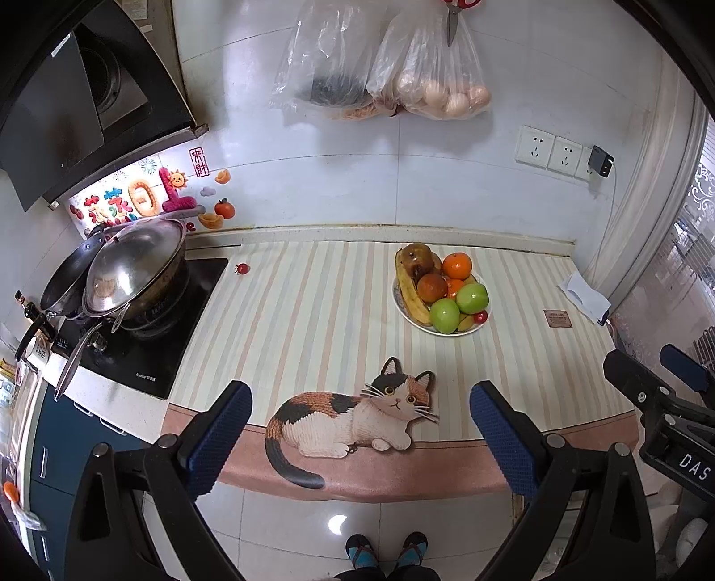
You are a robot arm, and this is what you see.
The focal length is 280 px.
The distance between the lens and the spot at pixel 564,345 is 18 inches.
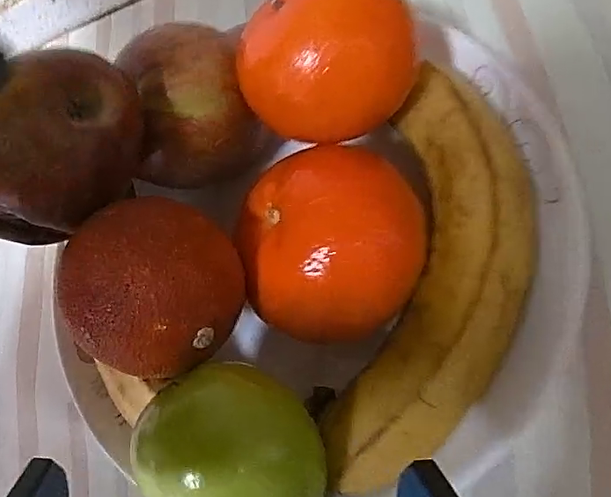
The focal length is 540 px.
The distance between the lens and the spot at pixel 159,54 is 7 inches.
